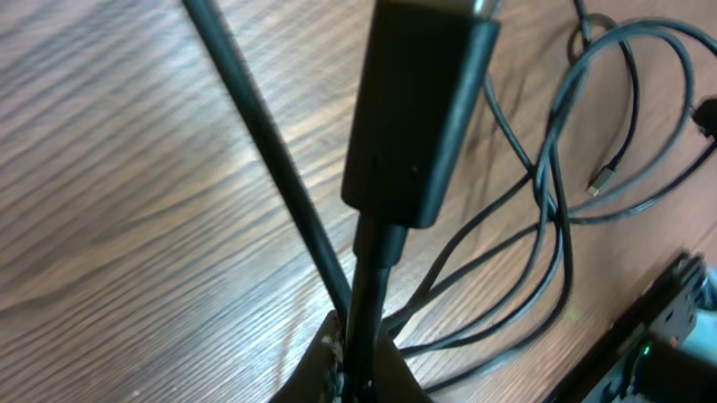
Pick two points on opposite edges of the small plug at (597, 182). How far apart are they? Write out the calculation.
Actual span ≈ 3.1 cm
Endpoints: (589, 193), (609, 169)
Apparent span = sqrt((609 - 589)^2 + (193 - 169)^2) = 31 px
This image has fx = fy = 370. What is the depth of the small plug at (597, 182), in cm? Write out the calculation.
Depth = focal length * actual span / apparent span = 370 * 3.1 / 31 = 37.0 cm
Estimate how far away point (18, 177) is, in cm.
16.9
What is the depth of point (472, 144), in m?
0.28
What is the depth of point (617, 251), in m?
0.38
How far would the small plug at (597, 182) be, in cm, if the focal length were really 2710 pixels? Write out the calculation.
Depth = focal length * actual span / apparent span = 2710 * 3.1 / 31 = 271.0 cm
